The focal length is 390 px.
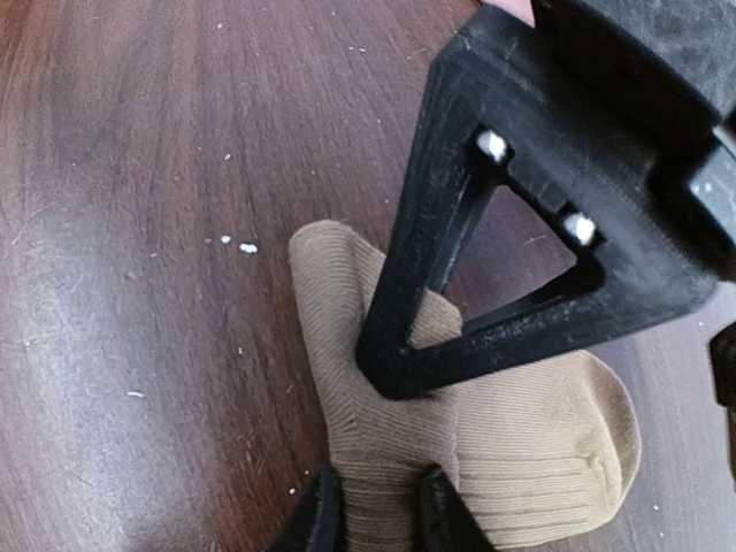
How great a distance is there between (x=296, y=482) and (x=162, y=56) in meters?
0.151

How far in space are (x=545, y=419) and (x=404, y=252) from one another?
9.1cm

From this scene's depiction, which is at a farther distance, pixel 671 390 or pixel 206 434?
pixel 671 390

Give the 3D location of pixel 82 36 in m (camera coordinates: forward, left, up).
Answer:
(0.105, 0.116, 0.095)

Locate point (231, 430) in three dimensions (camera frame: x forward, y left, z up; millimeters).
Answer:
(90, 36, -40)

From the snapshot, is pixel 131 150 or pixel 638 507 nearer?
pixel 131 150

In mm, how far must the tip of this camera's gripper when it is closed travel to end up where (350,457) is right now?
11

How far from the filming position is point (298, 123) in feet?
0.425

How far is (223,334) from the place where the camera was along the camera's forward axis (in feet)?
0.320

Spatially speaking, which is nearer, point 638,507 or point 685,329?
point 638,507

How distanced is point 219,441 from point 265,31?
15.4 centimetres

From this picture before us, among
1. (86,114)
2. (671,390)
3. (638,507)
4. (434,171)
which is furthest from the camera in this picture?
(671,390)

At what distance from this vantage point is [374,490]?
91 mm

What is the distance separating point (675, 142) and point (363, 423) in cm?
9.0

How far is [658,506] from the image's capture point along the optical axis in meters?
0.143

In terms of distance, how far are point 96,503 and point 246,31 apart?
0.173 m

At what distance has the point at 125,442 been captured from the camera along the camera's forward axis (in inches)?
3.06

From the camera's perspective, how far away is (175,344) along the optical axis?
0.091 metres

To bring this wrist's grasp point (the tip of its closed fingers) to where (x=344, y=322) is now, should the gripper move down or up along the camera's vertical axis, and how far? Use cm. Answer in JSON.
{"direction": "up", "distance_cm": 4.2}

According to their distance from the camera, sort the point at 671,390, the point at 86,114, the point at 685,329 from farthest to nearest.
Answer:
the point at 685,329 > the point at 671,390 > the point at 86,114

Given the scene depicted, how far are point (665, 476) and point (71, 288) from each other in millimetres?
272

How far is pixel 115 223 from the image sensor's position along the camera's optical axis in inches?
3.69

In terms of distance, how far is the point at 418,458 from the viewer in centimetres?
9.5

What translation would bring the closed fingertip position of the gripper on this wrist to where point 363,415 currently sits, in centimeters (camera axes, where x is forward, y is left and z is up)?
(0.4, 0.4, 1.8)

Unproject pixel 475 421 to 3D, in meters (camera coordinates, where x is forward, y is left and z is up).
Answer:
(0.115, -0.032, -0.047)

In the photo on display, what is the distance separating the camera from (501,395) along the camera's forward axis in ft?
0.399

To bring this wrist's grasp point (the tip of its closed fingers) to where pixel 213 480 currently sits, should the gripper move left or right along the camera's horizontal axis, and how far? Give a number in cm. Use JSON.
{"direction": "left", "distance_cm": 4.2}
